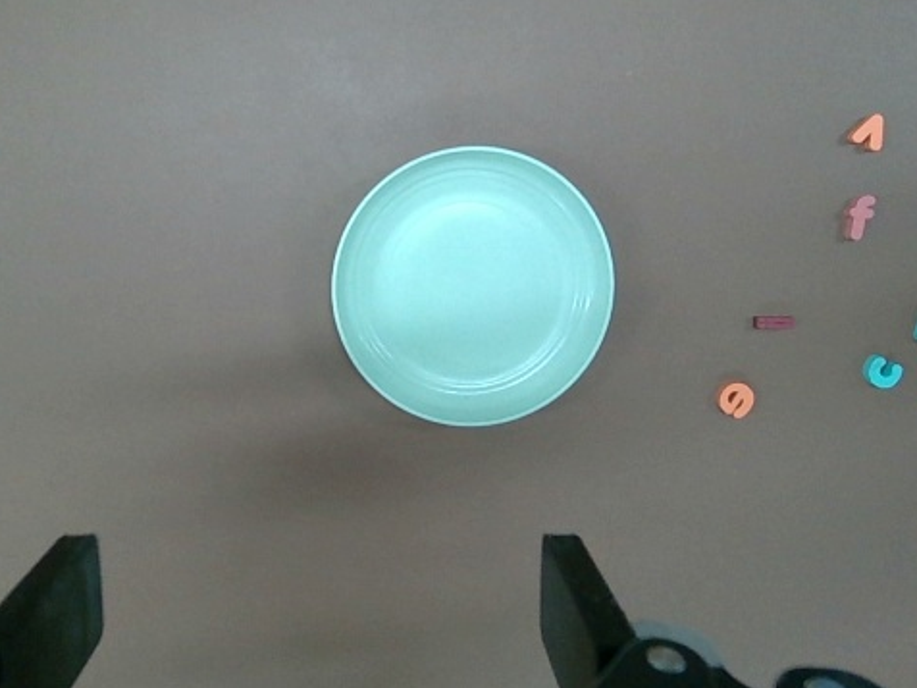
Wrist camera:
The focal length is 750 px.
finger-to-green plate near 472,264 gap:
39 cm.
